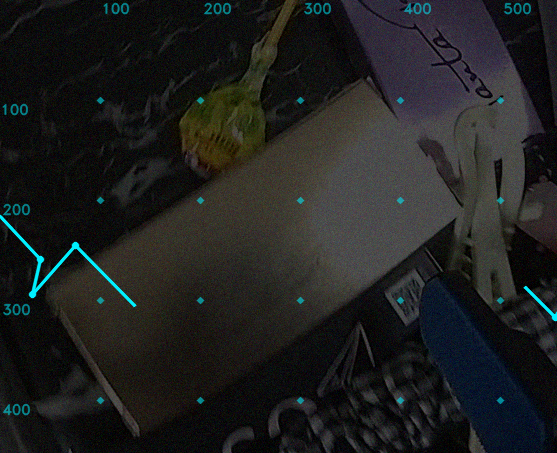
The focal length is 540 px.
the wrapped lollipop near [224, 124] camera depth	0.146 meters
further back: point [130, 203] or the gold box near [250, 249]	point [130, 203]
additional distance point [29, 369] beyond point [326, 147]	0.027 meters
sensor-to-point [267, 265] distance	0.129 meters
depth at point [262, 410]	0.138 meters
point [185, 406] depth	0.125 meters
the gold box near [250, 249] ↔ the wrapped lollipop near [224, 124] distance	0.039 meters
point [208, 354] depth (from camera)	0.126 meters
